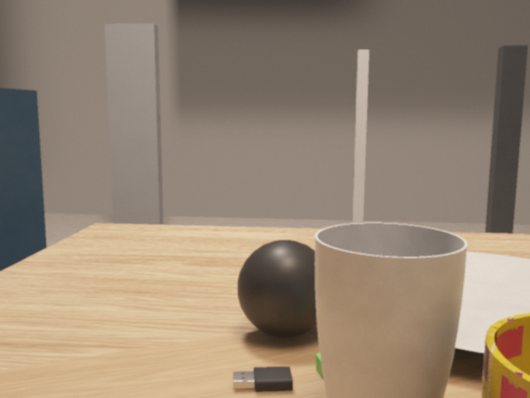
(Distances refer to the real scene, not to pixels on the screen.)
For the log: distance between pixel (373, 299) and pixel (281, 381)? Roughly 97 millimeters
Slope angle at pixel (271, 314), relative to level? Roughly 77°
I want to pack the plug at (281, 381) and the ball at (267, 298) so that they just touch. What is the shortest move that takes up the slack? Roughly 35 millimeters
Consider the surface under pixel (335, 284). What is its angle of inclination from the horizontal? Roughly 88°
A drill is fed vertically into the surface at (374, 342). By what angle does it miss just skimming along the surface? Roughly 4°
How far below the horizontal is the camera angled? Roughly 9°
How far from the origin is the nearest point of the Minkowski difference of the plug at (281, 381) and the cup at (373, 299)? Roughly 23 millimeters
